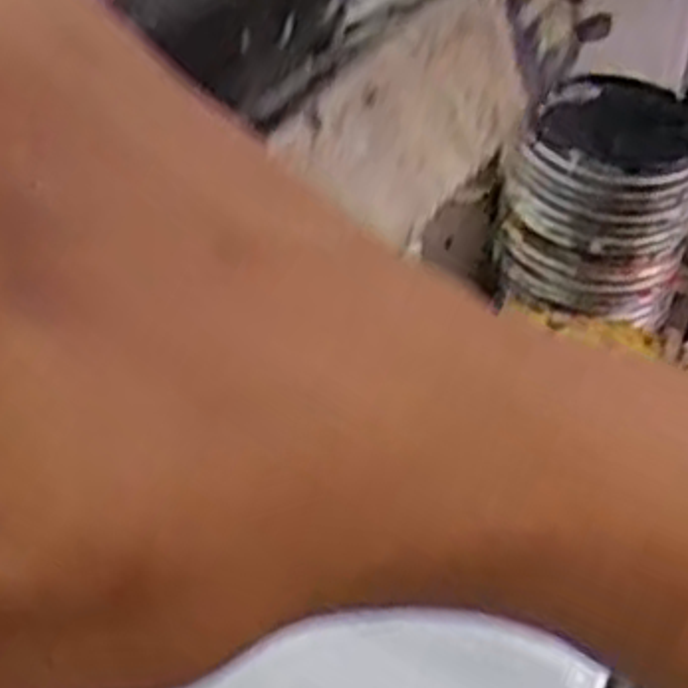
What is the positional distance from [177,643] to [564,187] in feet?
1.76

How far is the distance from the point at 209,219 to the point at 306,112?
0.08 m

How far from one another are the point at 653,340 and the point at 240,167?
54.1 cm

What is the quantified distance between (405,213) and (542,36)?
0.299ft

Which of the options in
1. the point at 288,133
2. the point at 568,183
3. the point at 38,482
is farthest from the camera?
the point at 568,183

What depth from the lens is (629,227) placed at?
2.217ft

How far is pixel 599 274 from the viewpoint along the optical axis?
0.70 meters

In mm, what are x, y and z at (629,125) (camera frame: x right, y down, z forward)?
(156, -119, 677)

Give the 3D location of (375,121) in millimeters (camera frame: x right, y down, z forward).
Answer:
(7, -48, 270)

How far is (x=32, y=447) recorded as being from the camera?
0.477 ft

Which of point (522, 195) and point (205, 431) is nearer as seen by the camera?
point (205, 431)

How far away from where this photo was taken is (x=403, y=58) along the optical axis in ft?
0.92

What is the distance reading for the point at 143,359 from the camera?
155mm

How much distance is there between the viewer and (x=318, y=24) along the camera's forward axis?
0.966ft

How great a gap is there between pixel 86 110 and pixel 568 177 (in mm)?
516

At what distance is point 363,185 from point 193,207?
0.299 feet

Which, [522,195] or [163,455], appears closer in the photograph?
[163,455]

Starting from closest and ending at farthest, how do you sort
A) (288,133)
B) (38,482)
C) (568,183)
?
(38,482)
(288,133)
(568,183)

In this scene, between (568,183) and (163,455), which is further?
(568,183)

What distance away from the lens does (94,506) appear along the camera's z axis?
5.84 inches

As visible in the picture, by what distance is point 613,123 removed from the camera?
26.49 inches

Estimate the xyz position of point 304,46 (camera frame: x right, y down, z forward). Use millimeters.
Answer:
(-9, -70, 294)

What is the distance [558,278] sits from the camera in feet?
2.32
